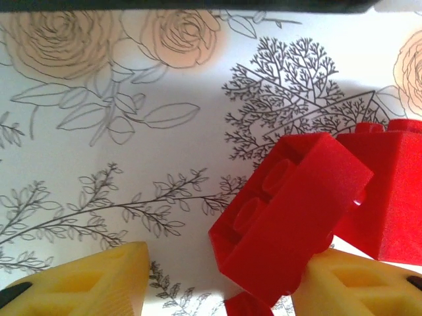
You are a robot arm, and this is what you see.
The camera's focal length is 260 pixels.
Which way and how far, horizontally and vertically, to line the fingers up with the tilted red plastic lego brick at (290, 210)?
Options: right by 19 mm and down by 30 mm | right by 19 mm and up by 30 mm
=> right by 19 mm and up by 30 mm
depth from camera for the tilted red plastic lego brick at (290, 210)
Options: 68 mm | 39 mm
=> 68 mm
